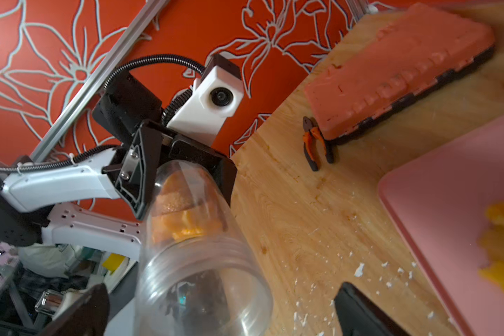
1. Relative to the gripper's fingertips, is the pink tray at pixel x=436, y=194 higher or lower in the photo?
Higher
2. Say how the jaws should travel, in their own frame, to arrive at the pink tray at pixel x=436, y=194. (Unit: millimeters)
Right by 287 mm, down by 91 mm, forward by 206 mm
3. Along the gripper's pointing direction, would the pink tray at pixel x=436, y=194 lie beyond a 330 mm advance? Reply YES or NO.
NO
